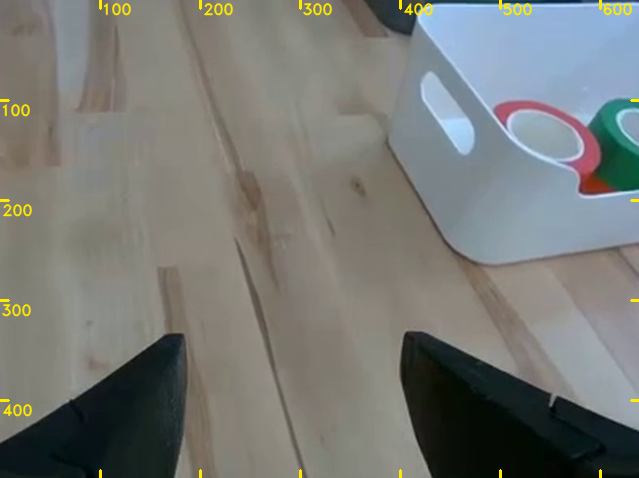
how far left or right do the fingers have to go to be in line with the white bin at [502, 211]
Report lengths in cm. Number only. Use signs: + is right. 11.1
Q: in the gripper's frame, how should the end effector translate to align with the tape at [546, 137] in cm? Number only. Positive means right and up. 15.2, 2.5
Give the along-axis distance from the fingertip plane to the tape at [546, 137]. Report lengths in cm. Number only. 20.6
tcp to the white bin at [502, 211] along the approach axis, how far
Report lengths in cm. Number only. 15.9
